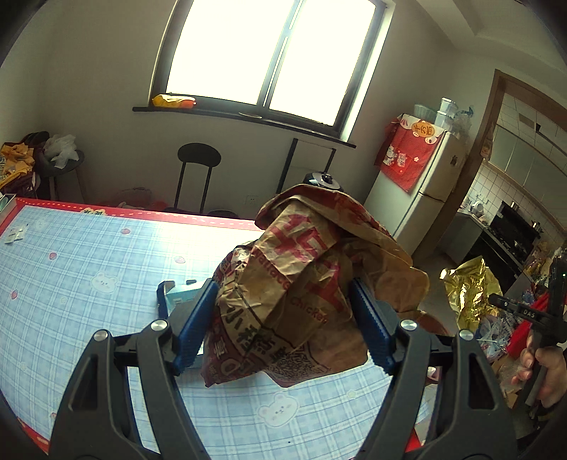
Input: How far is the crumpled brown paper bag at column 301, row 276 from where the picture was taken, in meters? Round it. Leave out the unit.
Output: 0.10
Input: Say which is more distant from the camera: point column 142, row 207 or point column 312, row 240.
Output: point column 142, row 207
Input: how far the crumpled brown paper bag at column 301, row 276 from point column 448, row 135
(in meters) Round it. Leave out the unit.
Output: 1.59
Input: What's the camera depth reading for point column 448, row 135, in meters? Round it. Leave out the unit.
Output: 1.06
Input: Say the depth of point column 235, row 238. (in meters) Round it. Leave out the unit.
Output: 0.56
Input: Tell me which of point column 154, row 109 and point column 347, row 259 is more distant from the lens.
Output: point column 154, row 109
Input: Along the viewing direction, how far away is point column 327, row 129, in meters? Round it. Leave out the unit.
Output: 1.58
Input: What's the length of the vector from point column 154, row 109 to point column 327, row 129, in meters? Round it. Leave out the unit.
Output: 1.25
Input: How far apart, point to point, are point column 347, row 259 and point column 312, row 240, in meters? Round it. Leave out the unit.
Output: 0.02
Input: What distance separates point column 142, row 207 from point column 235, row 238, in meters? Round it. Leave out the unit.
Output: 0.85
